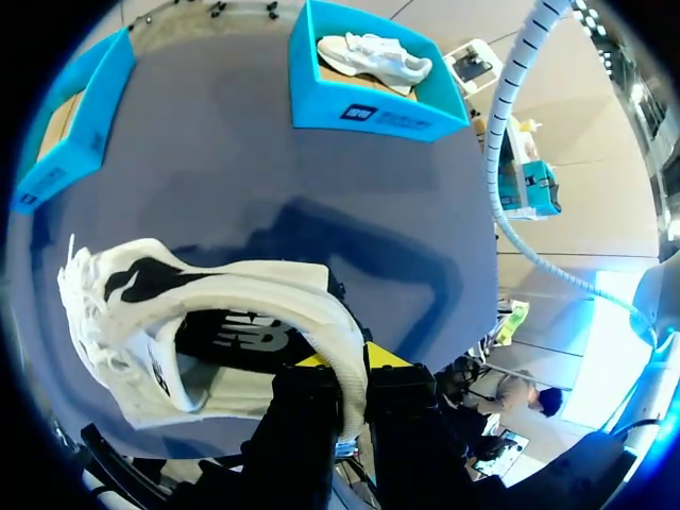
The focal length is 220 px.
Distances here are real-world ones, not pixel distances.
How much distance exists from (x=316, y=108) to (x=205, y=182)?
0.724 ft

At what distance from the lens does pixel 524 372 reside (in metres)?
1.24

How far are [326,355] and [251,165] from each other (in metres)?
0.36

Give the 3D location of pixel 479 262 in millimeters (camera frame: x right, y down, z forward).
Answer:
(402, 5, 644)

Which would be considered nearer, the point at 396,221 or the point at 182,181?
the point at 182,181

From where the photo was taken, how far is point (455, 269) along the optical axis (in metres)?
0.58

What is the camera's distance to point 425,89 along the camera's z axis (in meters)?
0.46

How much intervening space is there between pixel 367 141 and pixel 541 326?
195.8cm

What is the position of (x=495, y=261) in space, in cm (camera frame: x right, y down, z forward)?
(51.2, 0.2, 70.3)

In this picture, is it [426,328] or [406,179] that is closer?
[406,179]

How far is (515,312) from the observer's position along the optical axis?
3.969 ft

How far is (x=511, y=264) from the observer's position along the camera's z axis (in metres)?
1.77

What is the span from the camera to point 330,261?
0.41 m

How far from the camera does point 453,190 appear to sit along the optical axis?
22.45 inches

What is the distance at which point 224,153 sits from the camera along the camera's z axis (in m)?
0.30

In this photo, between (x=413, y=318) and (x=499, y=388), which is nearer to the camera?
(x=413, y=318)

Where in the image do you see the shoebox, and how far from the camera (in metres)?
(393, 116), 0.364 metres

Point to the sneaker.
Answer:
(214, 308)

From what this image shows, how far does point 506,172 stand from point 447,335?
135.9 cm
